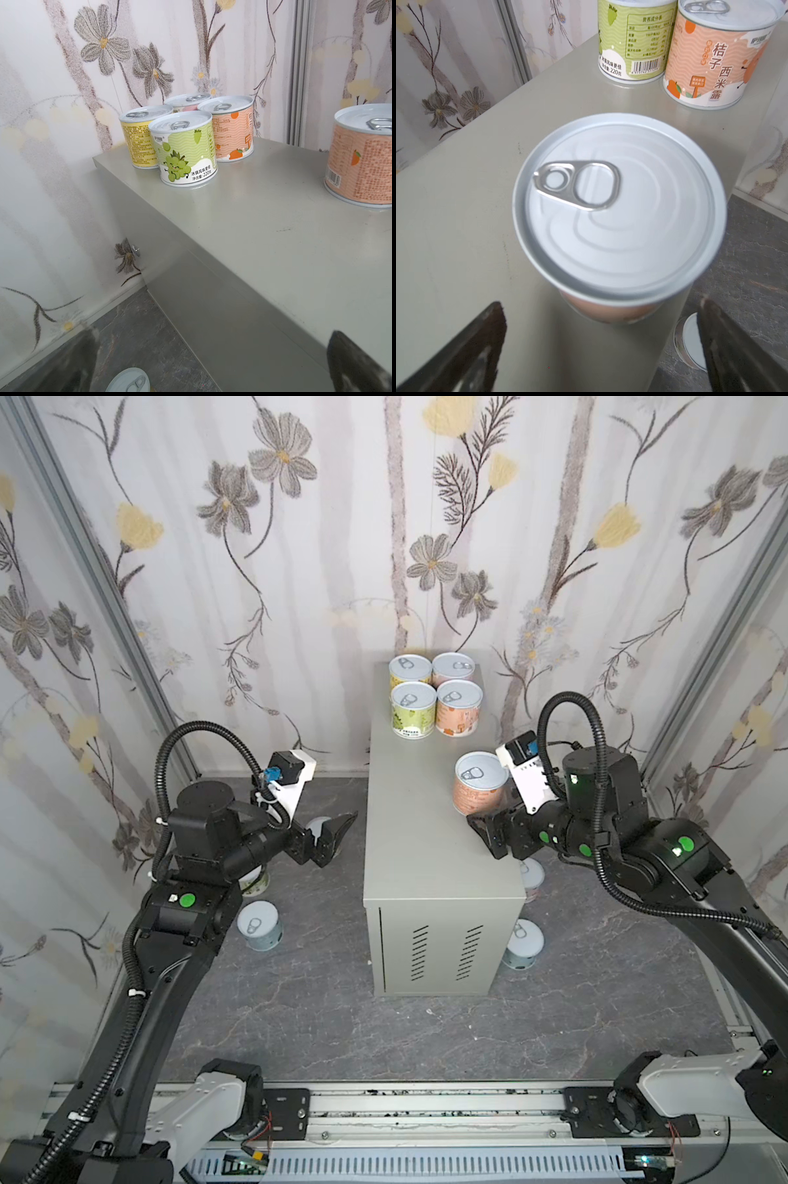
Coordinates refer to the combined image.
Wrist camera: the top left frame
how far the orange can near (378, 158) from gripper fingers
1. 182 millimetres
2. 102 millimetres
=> 1
